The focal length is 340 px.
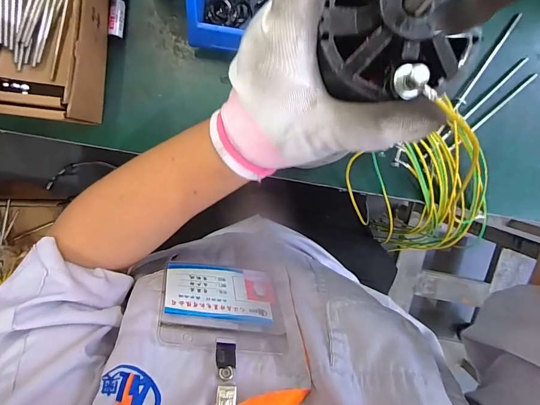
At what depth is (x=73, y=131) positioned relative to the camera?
14.68 inches

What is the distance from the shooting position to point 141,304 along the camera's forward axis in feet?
0.823

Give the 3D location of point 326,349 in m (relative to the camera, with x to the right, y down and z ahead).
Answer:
(0.039, 0.103, 0.243)

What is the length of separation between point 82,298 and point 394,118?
0.235 meters

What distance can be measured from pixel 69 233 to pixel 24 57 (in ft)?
0.628

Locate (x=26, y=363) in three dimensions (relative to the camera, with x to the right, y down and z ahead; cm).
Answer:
(-15.8, 10.4, 20.9)

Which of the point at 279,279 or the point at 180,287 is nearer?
the point at 180,287

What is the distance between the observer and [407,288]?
44.40 inches

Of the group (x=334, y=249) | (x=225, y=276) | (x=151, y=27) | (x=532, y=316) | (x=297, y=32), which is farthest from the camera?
(x=334, y=249)

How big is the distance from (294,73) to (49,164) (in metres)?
1.193

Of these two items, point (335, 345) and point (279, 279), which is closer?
point (335, 345)

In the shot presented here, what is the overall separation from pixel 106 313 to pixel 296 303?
0.480ft

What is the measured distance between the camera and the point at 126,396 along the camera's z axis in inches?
8.13

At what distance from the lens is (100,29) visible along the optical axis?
33.1 cm

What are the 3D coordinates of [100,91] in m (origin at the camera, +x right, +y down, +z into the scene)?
(-0.186, -0.121, 0.359)

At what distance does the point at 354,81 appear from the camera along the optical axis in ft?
0.535

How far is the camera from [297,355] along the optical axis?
0.258m

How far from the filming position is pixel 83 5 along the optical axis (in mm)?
287

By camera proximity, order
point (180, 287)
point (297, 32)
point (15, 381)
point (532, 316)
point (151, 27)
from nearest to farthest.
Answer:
point (297, 32), point (15, 381), point (532, 316), point (180, 287), point (151, 27)

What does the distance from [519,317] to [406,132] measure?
158 millimetres

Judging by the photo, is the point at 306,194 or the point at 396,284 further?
the point at 396,284

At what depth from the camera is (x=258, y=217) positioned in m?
0.496

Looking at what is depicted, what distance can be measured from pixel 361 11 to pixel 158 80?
273mm
